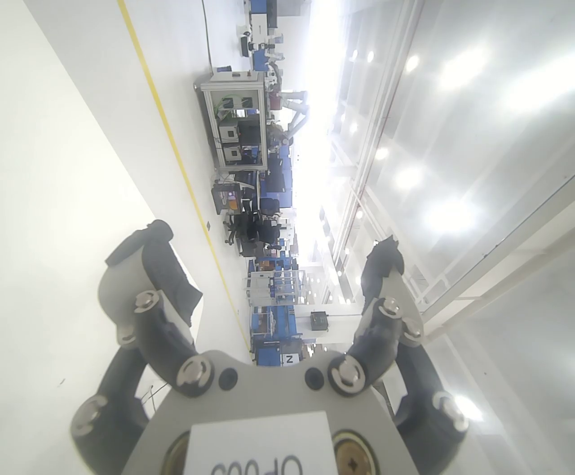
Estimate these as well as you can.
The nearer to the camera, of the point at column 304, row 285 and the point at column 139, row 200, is the point at column 139, row 200.
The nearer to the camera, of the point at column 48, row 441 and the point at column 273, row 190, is the point at column 48, row 441.
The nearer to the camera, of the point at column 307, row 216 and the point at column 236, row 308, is the point at column 236, row 308.
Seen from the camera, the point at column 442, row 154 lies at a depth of 10.8 feet.
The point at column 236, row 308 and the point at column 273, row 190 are 8.7 feet apart.
